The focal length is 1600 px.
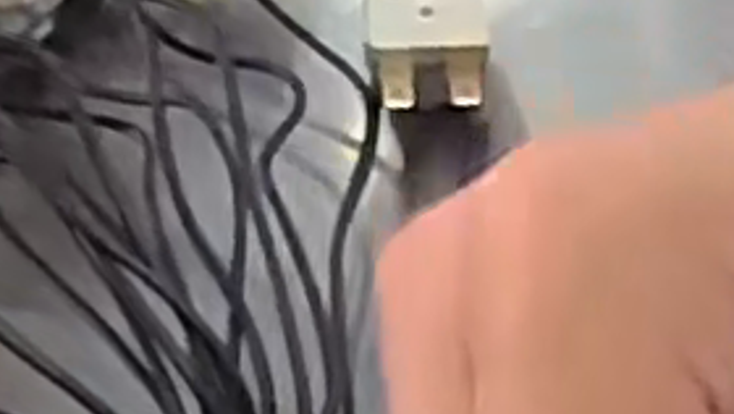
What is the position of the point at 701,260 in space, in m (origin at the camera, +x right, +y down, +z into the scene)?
(0.029, 0.005, 0.138)

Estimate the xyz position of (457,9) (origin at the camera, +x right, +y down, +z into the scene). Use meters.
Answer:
(0.020, -0.044, 0.357)

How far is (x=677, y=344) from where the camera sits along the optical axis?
135 millimetres

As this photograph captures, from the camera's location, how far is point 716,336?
0.137m

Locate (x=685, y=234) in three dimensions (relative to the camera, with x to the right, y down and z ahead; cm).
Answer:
(2.8, 0.2, 14.0)

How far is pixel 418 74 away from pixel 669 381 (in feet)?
0.734

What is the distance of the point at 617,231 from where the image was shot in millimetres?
139

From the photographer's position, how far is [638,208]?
14.1 centimetres

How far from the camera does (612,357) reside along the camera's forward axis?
134 mm

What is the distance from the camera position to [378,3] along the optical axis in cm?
35.9

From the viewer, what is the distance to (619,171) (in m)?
0.143

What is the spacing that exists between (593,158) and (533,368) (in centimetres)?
2.1

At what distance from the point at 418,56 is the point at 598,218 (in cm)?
21.3

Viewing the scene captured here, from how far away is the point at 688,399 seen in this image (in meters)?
0.134

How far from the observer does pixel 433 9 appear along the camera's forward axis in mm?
357

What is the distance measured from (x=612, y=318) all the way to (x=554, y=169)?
1.6 centimetres
